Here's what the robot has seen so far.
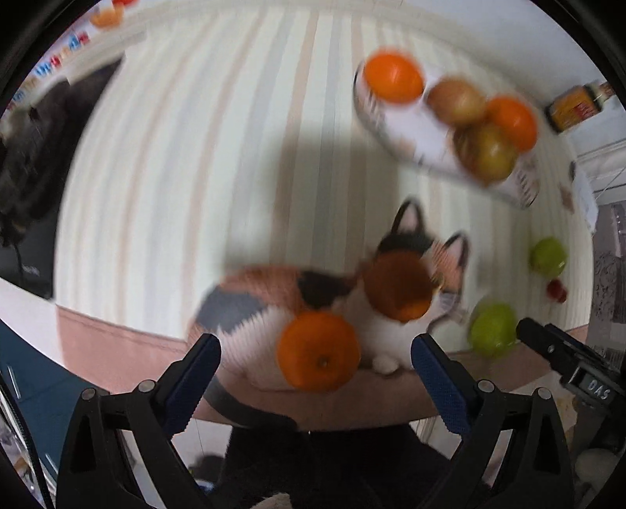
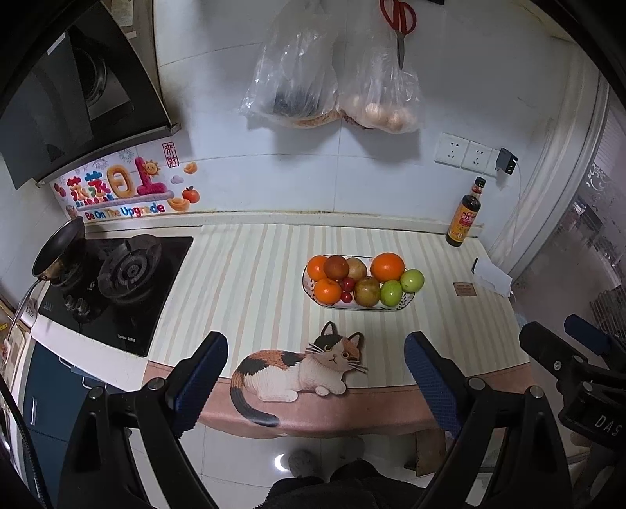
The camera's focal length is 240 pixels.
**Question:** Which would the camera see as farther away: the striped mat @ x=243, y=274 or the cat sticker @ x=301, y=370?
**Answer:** the striped mat

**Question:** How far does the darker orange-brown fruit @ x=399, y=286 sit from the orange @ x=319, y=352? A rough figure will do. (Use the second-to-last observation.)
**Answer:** 3 in

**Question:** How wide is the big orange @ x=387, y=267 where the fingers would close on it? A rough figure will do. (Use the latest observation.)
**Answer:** 3 in

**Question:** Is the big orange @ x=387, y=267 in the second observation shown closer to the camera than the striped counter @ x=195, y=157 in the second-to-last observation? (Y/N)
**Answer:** N

